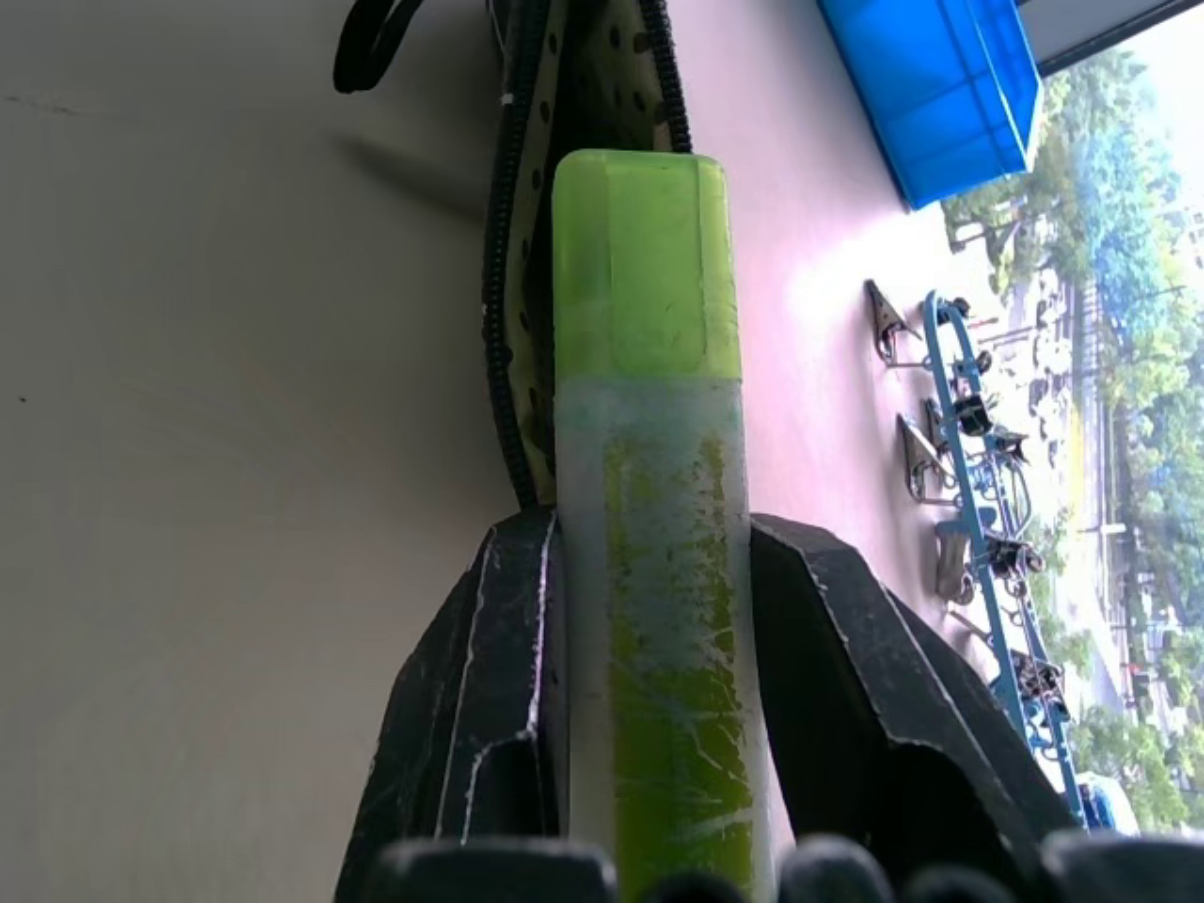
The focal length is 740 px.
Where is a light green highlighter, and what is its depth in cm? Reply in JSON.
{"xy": [648, 301], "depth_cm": 9.3}
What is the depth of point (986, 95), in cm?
46.8
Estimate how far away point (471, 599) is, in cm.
7.4
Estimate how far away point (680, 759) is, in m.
0.083
